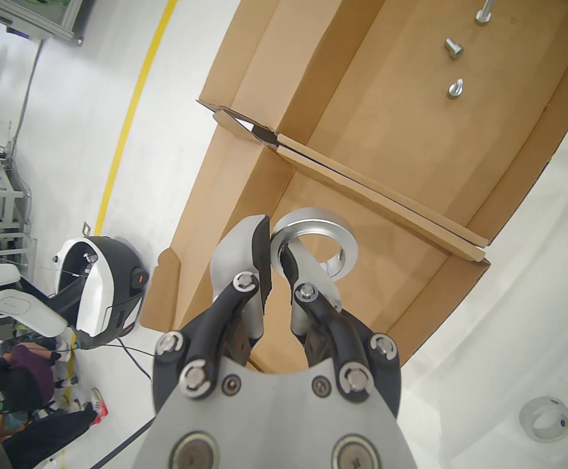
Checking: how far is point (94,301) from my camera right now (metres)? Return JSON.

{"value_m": 1.203}

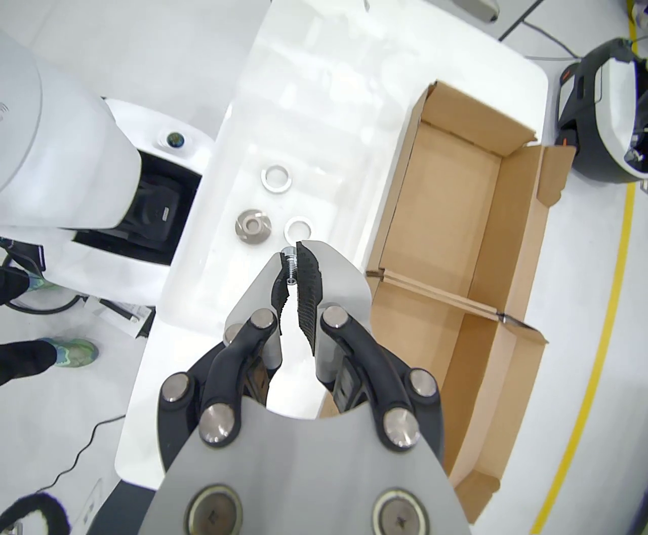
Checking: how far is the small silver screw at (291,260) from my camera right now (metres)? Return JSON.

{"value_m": 0.128}

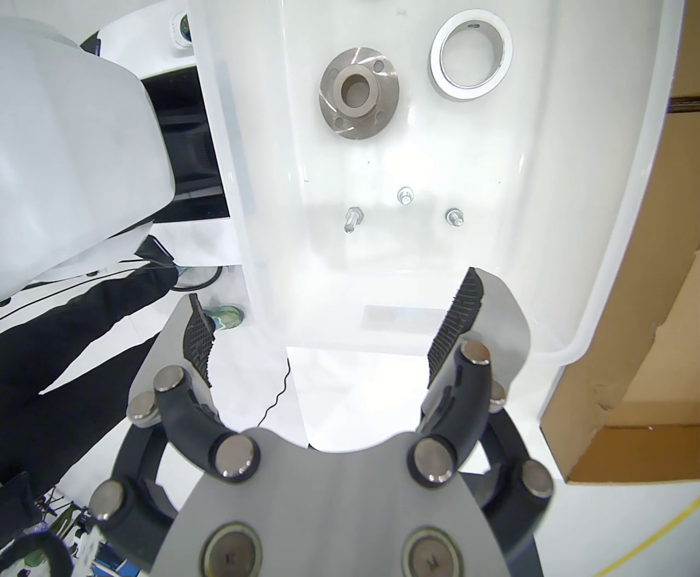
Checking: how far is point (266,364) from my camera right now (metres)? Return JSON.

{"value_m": 1.299}

